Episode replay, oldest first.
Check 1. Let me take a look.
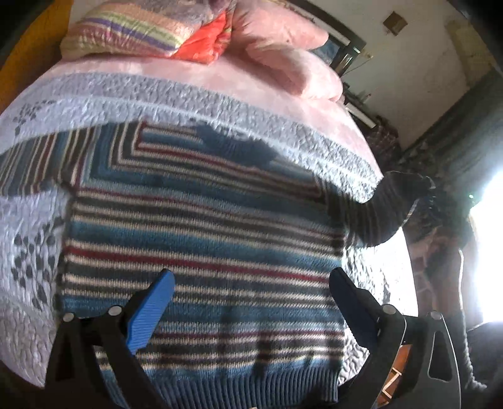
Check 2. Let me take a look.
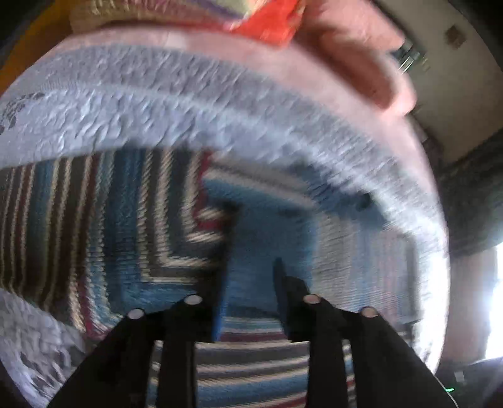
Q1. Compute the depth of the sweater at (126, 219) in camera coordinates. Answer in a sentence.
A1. The camera sees the sweater at (126, 219) at a depth of 5.4 inches.

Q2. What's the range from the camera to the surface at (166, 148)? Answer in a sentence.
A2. The distance between the lens and the surface at (166, 148) is 6.9 inches.

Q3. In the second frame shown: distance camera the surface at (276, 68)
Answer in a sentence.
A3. The depth of the surface at (276, 68) is 12.9 inches.

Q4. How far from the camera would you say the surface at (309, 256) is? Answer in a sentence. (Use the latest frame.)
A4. The image puts the surface at (309, 256) at a depth of 7.4 inches.

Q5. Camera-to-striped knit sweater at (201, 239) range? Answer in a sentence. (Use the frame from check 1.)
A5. The distance from the camera to the striped knit sweater at (201, 239) is 11.0 inches.

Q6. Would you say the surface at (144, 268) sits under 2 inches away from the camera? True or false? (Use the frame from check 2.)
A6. false

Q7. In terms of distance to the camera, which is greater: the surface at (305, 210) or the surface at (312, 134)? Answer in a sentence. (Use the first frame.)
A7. Of the surface at (305, 210) and the surface at (312, 134), the one with the larger depth is the surface at (312, 134).

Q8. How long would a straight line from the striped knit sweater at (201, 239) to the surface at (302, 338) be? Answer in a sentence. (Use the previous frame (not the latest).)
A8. distance from the striped knit sweater at (201, 239) to the surface at (302, 338) is roughly 9.2 inches

